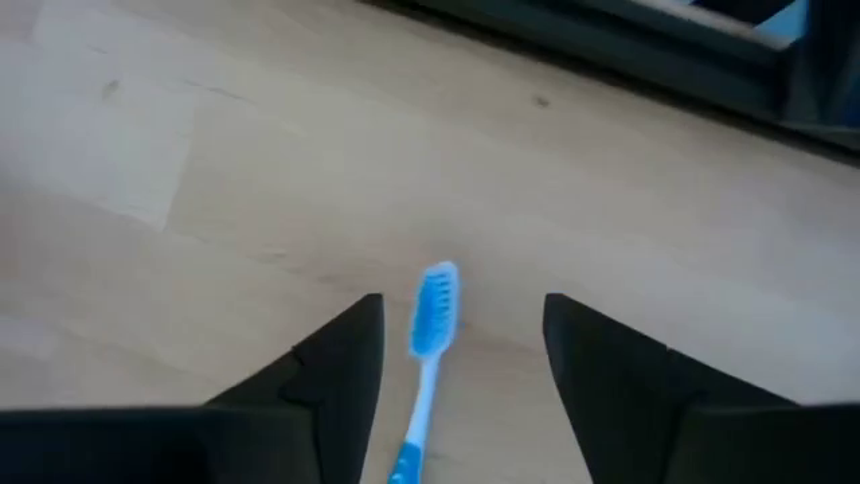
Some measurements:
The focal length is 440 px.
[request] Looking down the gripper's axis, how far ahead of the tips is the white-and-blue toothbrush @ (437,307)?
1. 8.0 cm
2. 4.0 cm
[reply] 2. 4.0 cm
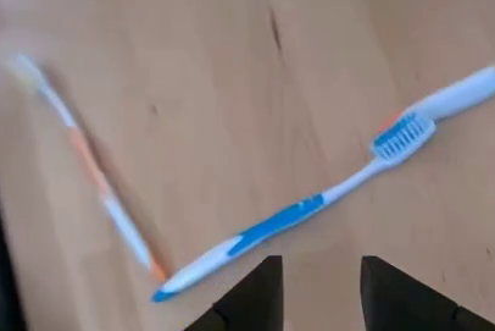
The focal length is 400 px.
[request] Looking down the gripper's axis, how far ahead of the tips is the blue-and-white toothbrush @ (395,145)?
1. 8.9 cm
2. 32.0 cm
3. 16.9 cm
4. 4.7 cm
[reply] 1. 8.9 cm
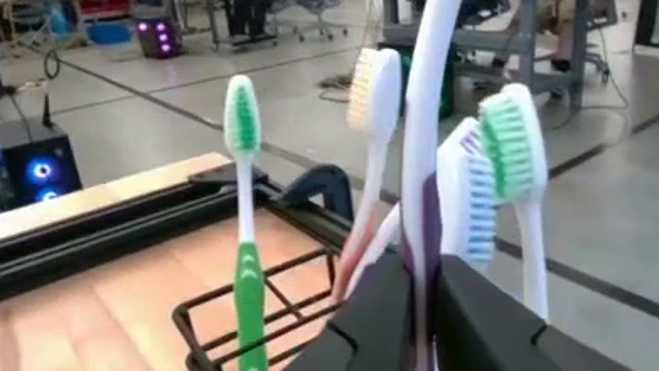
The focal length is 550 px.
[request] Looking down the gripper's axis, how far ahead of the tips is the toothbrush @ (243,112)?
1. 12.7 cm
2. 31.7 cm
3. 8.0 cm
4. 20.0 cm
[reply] 3. 8.0 cm
